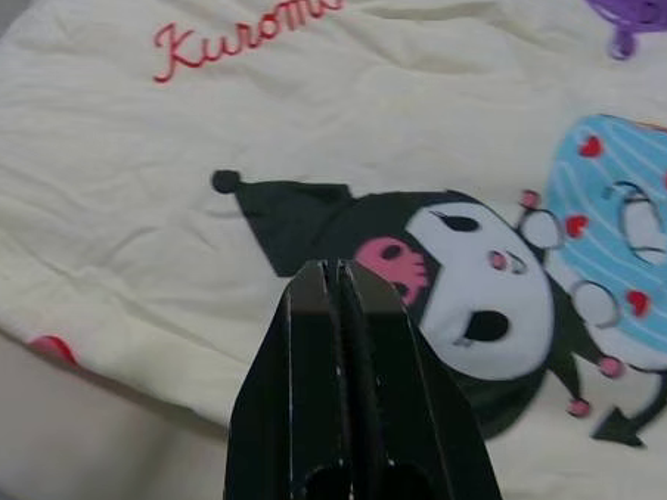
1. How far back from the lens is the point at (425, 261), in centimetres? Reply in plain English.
From where the picture was taken, the point at (425, 261) is about 33.5 cm away.
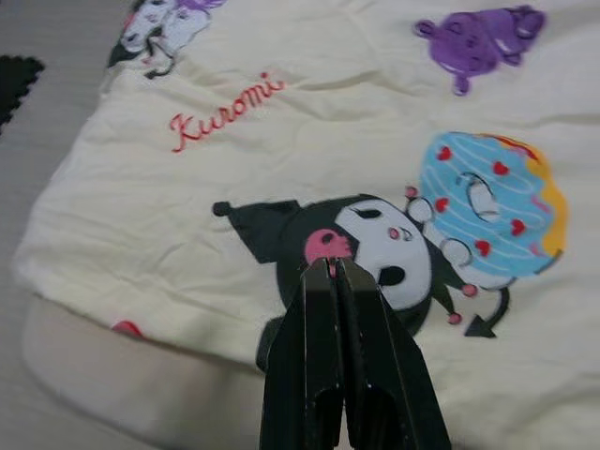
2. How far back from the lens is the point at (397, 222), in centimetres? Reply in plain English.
From where the picture was taken, the point at (397, 222) is about 32.7 cm away.
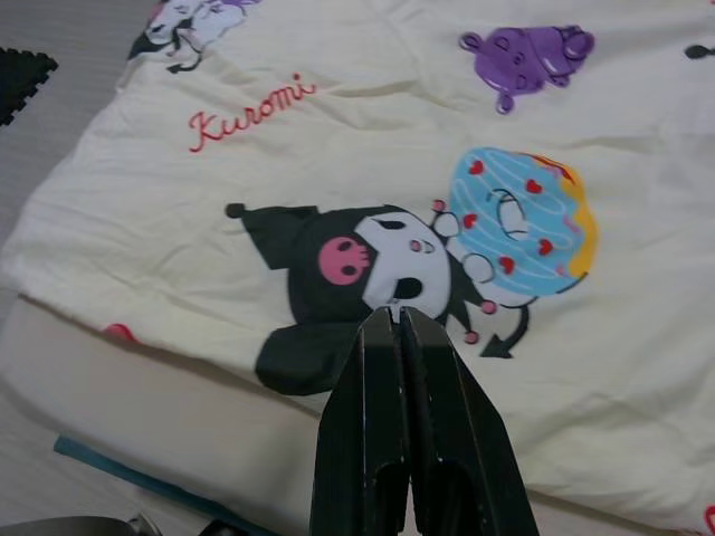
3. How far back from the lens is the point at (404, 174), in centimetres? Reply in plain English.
From where the picture was taken, the point at (404, 174) is about 39.6 cm away.
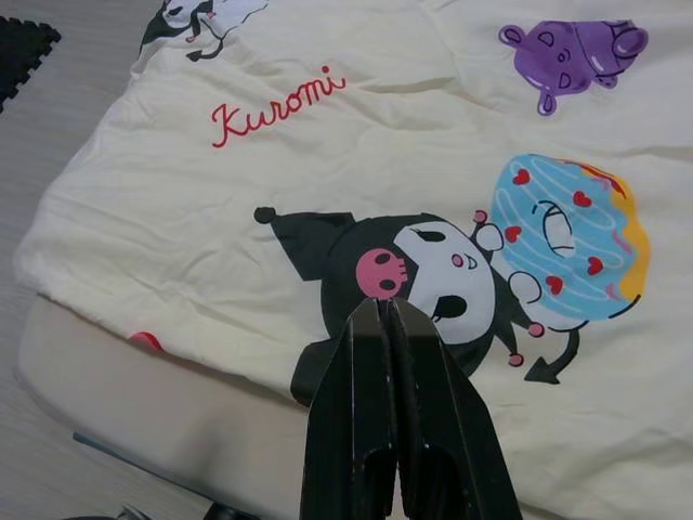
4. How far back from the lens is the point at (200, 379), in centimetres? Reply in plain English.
From where the picture was taken, the point at (200, 379) is about 35.3 cm away.
